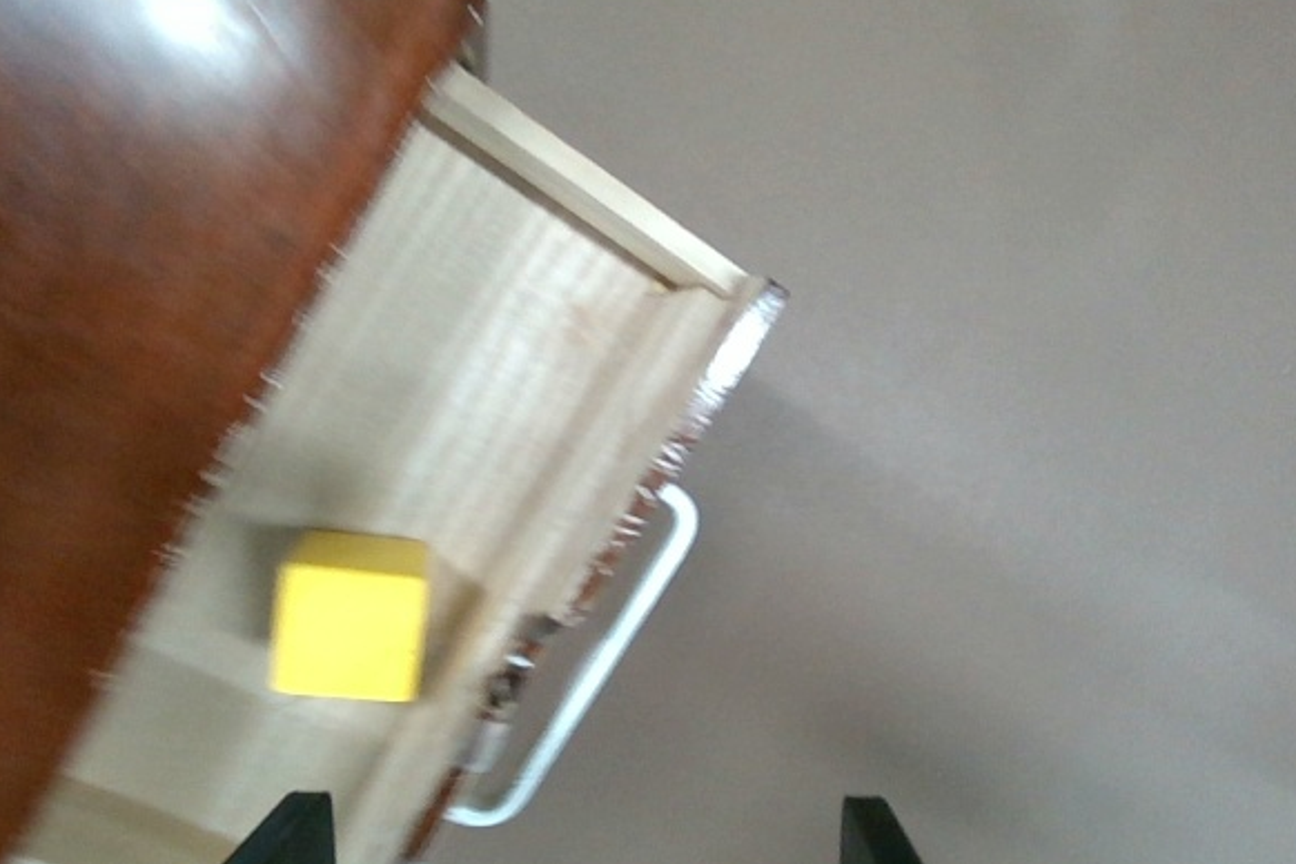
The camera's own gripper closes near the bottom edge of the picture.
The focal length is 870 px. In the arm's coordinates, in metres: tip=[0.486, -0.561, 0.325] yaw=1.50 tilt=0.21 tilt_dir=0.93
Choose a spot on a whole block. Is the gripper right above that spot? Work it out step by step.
Whole block: pixel (350, 617)
Spot straight below the gripper: (533, 593)
Offset right in the image ≈ -0.069 m
Offset up in the image ≈ -0.008 m
Image right, in the arm's axes = (cos(yaw), sin(yaw)) = (cos(1.50), sin(1.50)) = (0.071, 0.997)
Image up, in the arm's axes = (-sin(yaw), cos(yaw)) = (-0.997, 0.071)
Move = offset right × image right + offset up × image up = -0.069 × (0.071, 0.997) + (-0.008) × (-0.997, 0.071) = (0.003, -0.069) m
Goal = tip + move = (0.486, -0.561) + (0.003, -0.069) = (0.489, -0.630) m
Length of the move = √(0.003² + (-0.069)²) = 0.069 m
Lined up (within 0.02 m)? 0.069 ≥ 0.02, so no
